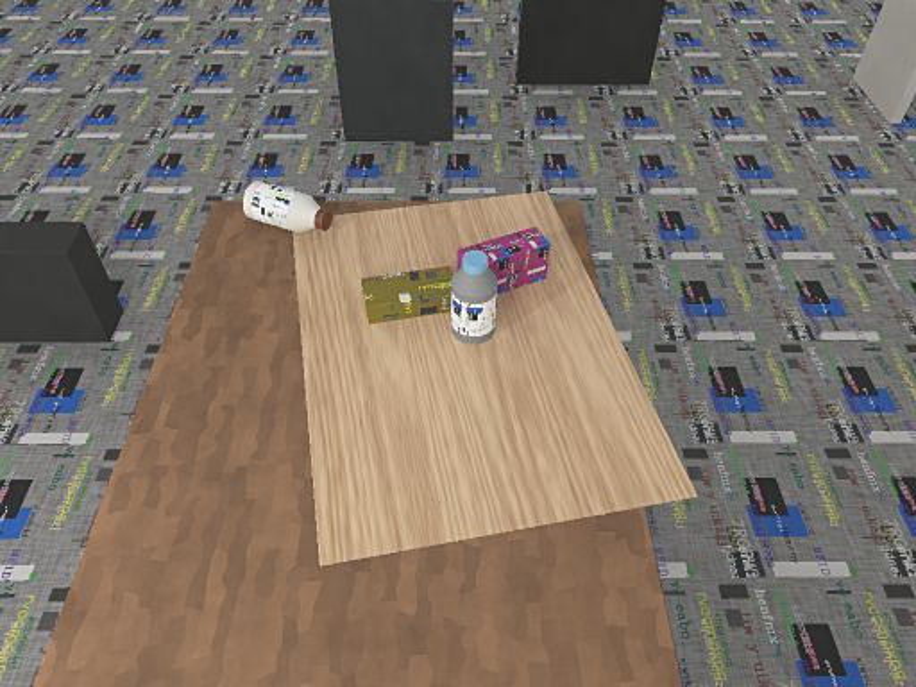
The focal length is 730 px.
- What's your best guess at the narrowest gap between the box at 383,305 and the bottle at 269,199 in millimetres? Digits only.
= 135
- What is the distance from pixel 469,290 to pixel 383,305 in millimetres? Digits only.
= 129
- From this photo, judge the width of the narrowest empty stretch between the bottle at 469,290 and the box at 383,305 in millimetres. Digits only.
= 10
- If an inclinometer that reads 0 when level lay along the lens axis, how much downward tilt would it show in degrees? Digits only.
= 47
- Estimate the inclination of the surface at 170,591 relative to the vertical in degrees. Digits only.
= 90
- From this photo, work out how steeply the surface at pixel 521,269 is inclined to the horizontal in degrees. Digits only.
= 90
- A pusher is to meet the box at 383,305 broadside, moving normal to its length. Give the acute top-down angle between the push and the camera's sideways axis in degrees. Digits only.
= 77
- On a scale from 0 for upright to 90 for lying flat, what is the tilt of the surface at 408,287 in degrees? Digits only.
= 90
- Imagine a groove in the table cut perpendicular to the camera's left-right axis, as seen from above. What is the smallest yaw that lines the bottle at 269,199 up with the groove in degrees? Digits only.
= 67
